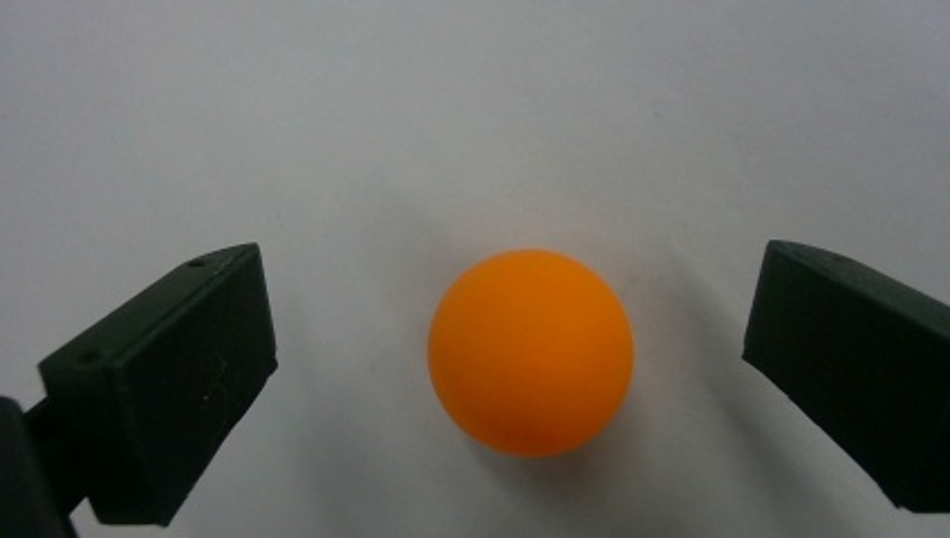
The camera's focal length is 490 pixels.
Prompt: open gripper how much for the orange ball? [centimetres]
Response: around 4 centimetres

